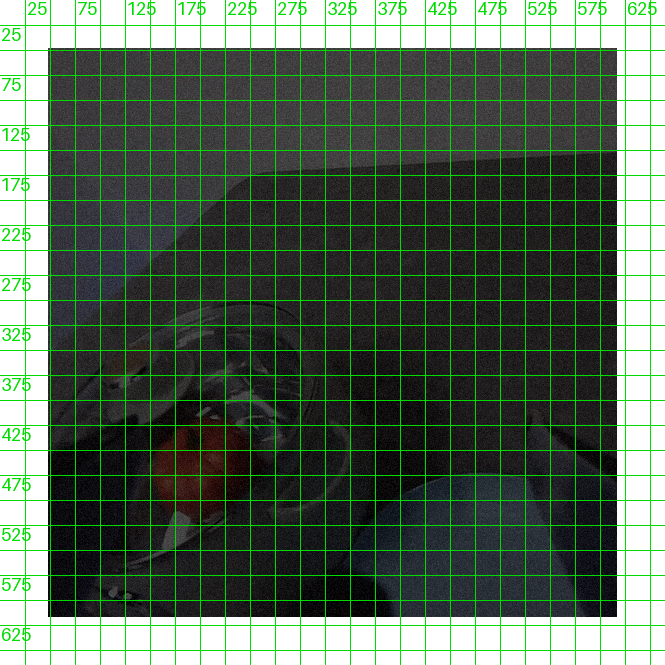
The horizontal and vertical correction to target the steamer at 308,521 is 1.7 centimeters left and 17.6 centimeters down.
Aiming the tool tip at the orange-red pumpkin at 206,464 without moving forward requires 9.6 centimeters left and 17.4 centimeters down.
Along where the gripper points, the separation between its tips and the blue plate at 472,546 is 19.2 centimeters.
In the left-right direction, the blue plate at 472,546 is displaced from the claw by 9.8 centimeters right.
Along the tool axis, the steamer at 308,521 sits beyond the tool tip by 17.0 centimeters.
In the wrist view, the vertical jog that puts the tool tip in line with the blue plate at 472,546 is 21.7 centimeters down.
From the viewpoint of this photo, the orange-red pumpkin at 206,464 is 41.1 centimeters away.
